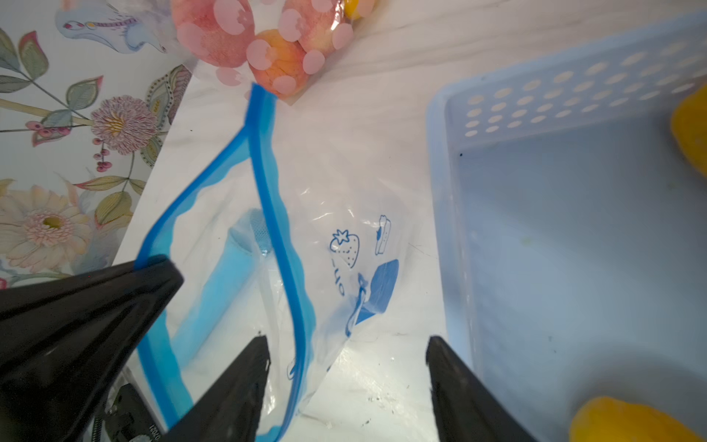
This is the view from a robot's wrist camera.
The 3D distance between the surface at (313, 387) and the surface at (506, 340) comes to 0.18 metres.
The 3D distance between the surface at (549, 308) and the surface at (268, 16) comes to 0.30 metres.
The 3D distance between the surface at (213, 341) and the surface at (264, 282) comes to 0.10 metres.
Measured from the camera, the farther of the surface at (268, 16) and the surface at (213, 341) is the surface at (213, 341).
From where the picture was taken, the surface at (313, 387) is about 0.24 metres away.
